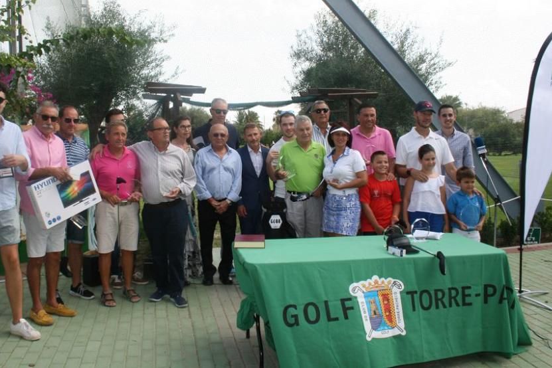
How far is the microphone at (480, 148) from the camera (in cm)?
519.1
